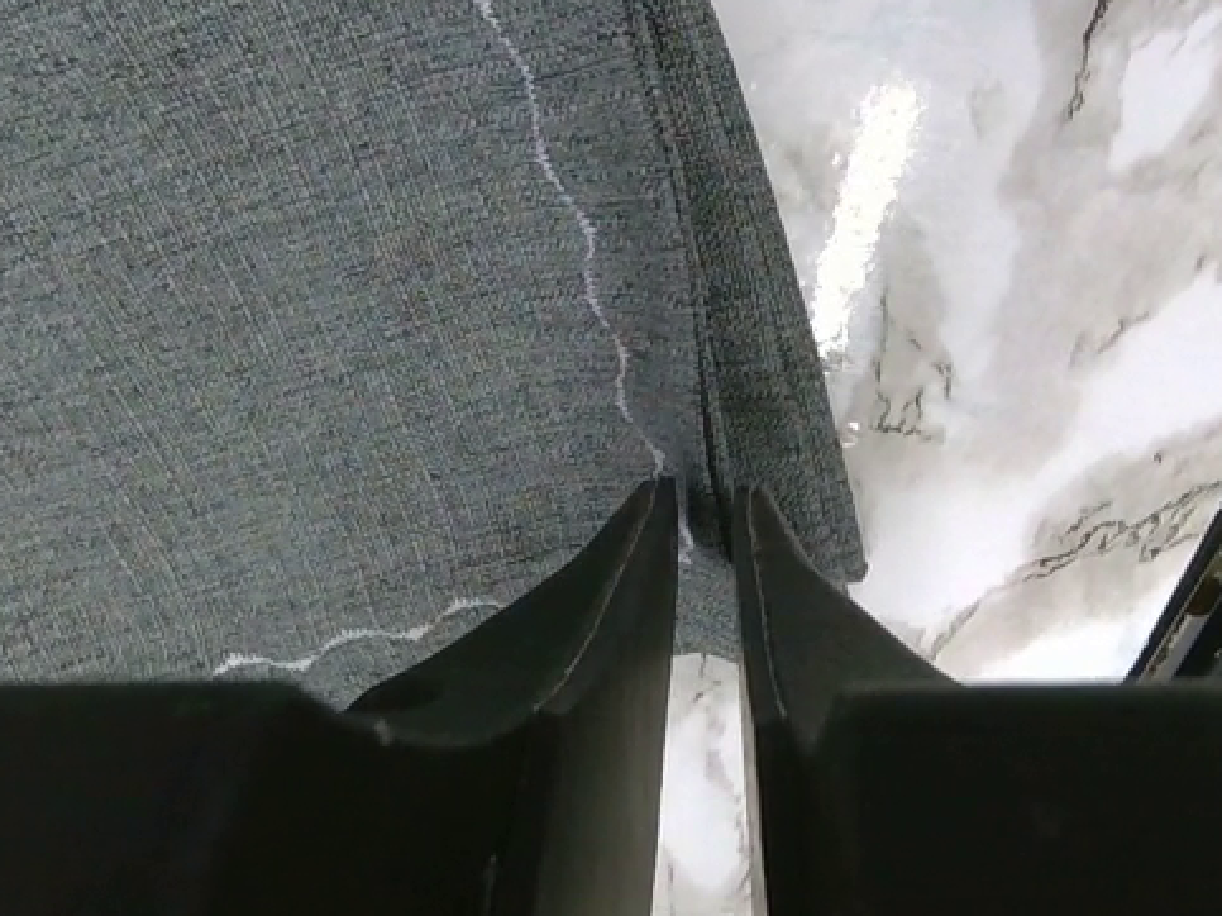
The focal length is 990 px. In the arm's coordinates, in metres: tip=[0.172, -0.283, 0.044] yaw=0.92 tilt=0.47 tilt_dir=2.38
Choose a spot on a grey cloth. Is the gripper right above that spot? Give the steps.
Grey cloth: pixel (337, 130)
Where the gripper would land: (695, 447)
Offset right in the picture ~ -0.051 m
Offset up in the picture ~ 0.053 m
Picture right, in the arm's axes = (cos(yaw), sin(yaw)) = (cos(0.92), sin(0.92)) = (0.606, 0.796)
Picture up, in the arm's axes = (-sin(yaw), cos(yaw)) = (-0.796, 0.606)
Move = offset right * picture right + offset up * picture up = -0.051 * (0.606, 0.796) + 0.053 * (-0.796, 0.606) = (-0.073, -0.008) m
Target = tip + move = (0.172, -0.283) + (-0.073, -0.008) = (0.099, -0.291) m
Length of the move = sqrt((-0.073)**2 + (-0.008)**2) = 0.073 m
Lined up (within 0.02 m)? 0.073 >= 0.02, so no
